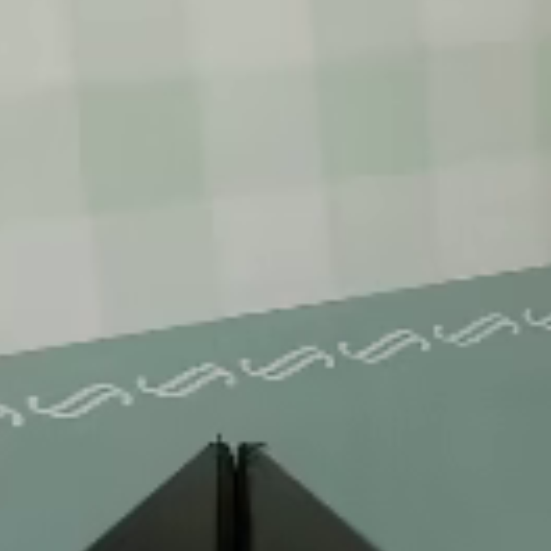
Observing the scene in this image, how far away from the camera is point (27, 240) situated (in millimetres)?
307

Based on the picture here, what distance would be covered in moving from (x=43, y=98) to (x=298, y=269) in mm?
98

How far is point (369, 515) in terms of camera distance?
346 mm

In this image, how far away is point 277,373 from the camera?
0.333 meters

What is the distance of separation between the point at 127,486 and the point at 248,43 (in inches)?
5.80

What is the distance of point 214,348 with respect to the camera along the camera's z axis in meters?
0.327

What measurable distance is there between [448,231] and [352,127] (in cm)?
5.0

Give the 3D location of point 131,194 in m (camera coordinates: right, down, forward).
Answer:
(-0.045, -0.026, 0.316)

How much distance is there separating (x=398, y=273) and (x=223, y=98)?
0.274 ft

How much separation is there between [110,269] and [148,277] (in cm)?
1.2

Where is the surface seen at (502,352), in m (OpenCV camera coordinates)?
(0.081, 0.027, 0.357)

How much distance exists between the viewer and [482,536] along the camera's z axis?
1.180 ft

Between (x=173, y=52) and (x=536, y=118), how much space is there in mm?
129

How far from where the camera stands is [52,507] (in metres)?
0.314

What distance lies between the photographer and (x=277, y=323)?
0.332 meters

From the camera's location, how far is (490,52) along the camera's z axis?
13.68 inches

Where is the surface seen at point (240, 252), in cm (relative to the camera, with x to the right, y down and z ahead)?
(-1.2, -0.7, 32.7)

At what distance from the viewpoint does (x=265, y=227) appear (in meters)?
0.329
